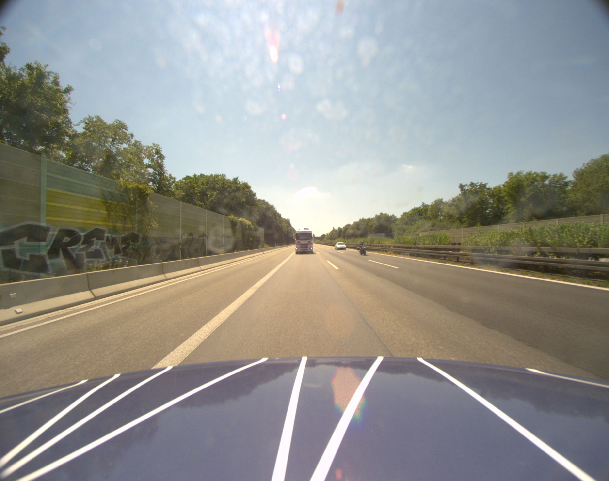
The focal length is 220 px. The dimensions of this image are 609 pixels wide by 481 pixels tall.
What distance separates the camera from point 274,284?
9247 millimetres

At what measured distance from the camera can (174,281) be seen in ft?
35.0

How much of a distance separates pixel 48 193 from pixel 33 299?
4314mm

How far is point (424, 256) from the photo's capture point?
751 inches

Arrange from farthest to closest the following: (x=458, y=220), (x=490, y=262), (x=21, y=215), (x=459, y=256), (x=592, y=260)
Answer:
(x=458, y=220) → (x=459, y=256) → (x=490, y=262) → (x=592, y=260) → (x=21, y=215)

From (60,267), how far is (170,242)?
21.0 feet

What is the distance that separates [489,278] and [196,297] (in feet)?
37.6

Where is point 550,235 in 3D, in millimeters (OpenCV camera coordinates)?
(9869, -174, 8976)

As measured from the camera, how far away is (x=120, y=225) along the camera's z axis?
10.5 m

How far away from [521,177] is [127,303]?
50833mm

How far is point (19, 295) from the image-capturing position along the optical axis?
517 cm

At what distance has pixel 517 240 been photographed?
1034 centimetres

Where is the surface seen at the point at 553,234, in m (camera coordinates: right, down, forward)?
(10.09, -0.25, 9.07)

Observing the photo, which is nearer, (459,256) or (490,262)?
(490,262)

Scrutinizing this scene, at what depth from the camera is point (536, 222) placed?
29225 mm

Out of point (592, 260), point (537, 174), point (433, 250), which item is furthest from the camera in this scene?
point (537, 174)

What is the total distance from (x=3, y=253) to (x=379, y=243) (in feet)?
97.9

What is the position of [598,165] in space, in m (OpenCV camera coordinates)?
(39.78, -10.03, 30.46)

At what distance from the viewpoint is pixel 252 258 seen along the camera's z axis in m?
25.0

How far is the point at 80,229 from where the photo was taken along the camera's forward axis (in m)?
8.68

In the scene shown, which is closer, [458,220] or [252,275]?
[252,275]

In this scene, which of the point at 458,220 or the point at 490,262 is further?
the point at 458,220

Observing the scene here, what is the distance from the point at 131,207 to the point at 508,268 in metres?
18.8
